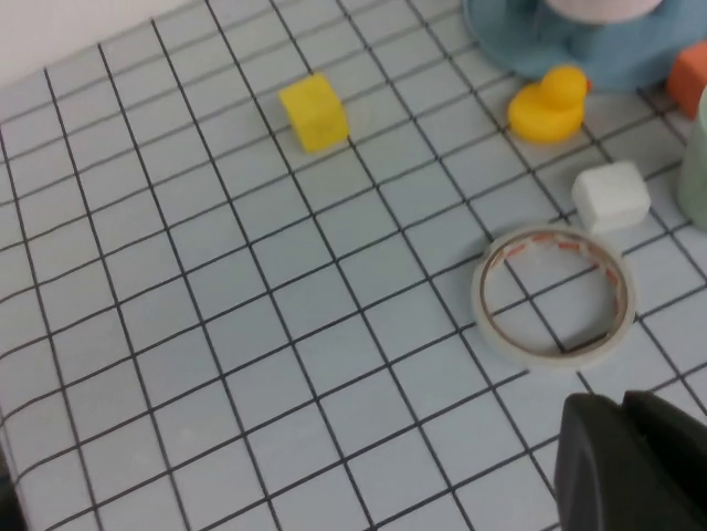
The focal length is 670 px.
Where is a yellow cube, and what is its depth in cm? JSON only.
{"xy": [317, 112], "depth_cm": 46.6}
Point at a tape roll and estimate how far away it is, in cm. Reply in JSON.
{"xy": [554, 294], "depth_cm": 40.6}
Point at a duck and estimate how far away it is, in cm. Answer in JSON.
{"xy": [547, 104], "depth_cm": 44.4}
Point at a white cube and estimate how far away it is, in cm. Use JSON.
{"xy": [611, 195], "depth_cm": 40.2}
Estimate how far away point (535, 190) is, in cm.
44.3
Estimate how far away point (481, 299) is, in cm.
40.3
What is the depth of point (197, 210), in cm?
47.6
